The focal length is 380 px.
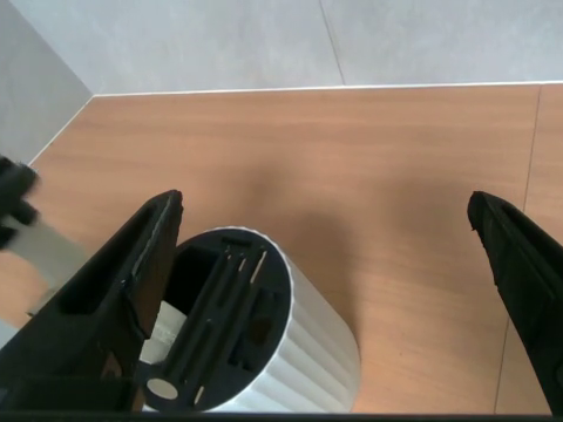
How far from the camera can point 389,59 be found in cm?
57.5

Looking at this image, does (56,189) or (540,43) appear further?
(56,189)

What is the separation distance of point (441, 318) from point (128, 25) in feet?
2.46

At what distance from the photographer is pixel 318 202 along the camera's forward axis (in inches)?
21.86

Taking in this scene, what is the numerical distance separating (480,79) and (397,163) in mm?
173

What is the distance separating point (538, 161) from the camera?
45.4 cm

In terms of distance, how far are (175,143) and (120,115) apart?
0.982 feet

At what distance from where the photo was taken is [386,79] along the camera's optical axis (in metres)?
0.61

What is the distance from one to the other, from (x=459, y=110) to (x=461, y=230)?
0.21 meters

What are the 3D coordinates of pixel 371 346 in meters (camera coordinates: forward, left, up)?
(0.400, -0.095, -0.143)

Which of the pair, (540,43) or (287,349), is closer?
(287,349)

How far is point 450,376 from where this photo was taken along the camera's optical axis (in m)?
0.35

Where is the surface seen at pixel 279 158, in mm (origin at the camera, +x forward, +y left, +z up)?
(654, 2, 89)

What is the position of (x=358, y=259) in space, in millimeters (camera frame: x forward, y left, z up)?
(470, -96, -60)

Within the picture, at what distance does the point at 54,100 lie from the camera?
1.00 m

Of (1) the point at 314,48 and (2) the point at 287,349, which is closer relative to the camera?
(2) the point at 287,349

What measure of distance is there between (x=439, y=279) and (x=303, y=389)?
197mm

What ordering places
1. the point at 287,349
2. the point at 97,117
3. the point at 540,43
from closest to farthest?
the point at 287,349
the point at 540,43
the point at 97,117

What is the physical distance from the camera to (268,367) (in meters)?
0.28

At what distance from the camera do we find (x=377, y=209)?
19.96 inches

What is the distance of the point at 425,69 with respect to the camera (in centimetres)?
56.5

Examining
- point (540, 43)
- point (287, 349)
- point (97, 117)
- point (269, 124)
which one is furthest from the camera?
point (97, 117)
